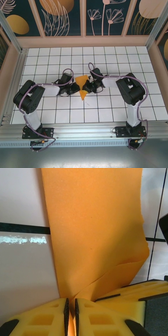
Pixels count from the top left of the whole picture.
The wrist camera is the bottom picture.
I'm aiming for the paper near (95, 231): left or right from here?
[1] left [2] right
[2] right
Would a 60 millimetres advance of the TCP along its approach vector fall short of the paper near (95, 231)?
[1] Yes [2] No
[2] No
